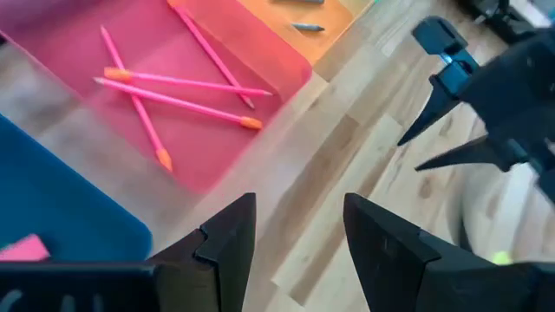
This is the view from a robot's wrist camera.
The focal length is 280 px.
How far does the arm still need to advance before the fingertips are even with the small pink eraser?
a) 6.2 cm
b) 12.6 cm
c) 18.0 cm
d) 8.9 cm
d
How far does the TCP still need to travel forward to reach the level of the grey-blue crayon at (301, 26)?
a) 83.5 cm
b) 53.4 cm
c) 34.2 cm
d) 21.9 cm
c
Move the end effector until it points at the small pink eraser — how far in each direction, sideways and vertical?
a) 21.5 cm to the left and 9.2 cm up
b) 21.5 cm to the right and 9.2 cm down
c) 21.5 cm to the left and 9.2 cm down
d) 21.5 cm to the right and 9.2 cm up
c
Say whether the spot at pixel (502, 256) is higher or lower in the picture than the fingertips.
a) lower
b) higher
a
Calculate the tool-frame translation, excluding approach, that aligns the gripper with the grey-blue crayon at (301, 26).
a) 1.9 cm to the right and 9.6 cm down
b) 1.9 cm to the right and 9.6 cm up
b
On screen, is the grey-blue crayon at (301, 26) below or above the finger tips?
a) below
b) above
b
